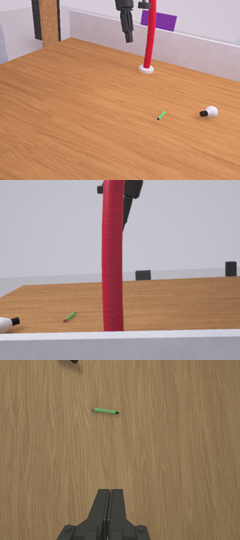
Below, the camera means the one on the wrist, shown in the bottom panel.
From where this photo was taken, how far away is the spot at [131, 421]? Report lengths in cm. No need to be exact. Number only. 44
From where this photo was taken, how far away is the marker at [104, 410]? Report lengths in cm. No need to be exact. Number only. 42
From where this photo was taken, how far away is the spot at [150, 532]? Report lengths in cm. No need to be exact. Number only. 42
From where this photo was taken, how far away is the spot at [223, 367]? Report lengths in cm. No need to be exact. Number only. 51
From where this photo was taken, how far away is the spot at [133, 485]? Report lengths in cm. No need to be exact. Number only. 42
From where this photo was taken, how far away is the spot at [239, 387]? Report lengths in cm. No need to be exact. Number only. 51
